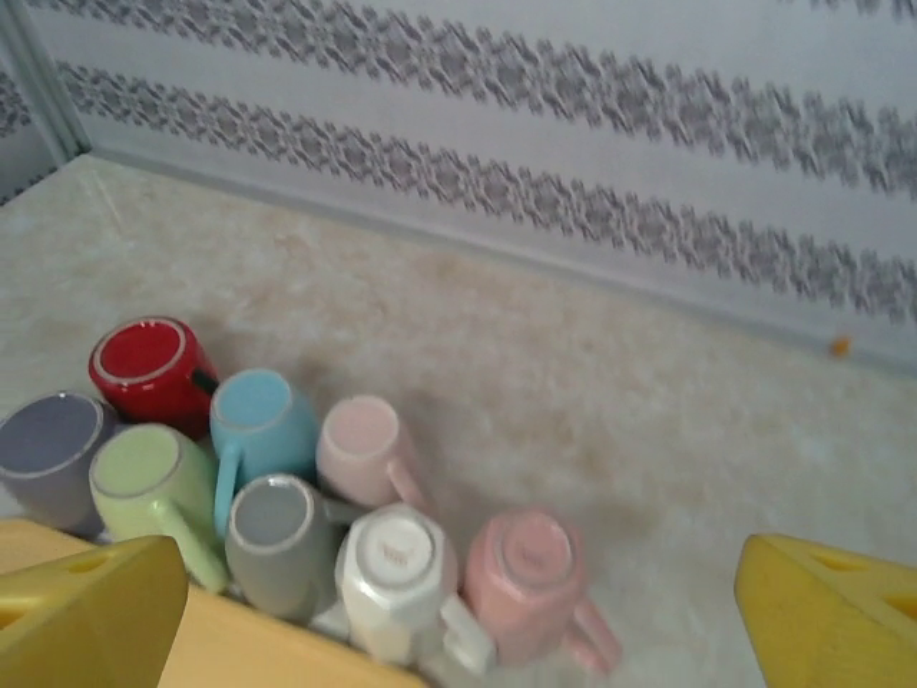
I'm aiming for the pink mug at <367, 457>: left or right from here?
Left
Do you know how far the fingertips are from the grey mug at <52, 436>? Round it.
About 42 cm
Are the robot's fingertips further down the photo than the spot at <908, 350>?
Yes
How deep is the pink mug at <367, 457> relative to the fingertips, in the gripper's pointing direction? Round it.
About 24 cm
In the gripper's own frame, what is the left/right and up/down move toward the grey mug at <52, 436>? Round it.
Left 29 cm and down 15 cm
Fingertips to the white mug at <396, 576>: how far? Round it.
About 25 cm
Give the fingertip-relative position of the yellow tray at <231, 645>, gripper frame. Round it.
Left 16 cm, down 28 cm and forward 19 cm
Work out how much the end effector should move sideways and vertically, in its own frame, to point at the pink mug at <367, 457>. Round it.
Left 6 cm and down 16 cm
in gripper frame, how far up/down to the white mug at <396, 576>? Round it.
Down 18 cm
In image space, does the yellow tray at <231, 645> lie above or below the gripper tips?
Below
